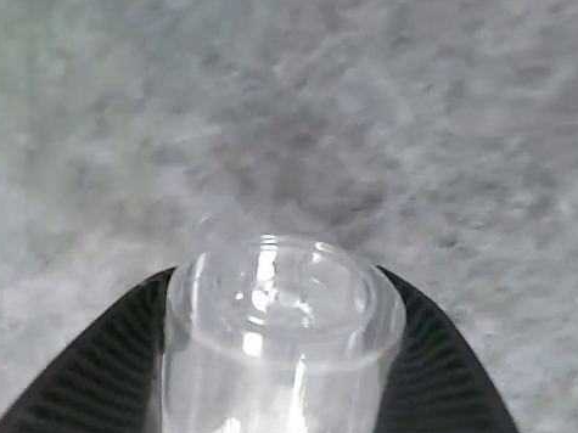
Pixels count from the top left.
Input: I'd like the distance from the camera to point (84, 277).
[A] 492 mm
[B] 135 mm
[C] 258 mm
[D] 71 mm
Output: B
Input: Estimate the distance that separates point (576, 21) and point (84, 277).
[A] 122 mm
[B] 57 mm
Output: A
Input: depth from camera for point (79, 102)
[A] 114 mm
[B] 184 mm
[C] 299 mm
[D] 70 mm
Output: A
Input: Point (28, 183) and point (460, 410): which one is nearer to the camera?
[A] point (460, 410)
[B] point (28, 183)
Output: A
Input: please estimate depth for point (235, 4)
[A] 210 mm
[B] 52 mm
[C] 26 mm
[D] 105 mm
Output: D
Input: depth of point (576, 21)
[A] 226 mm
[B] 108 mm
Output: B
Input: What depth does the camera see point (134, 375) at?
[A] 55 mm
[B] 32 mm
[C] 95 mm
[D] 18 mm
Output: C
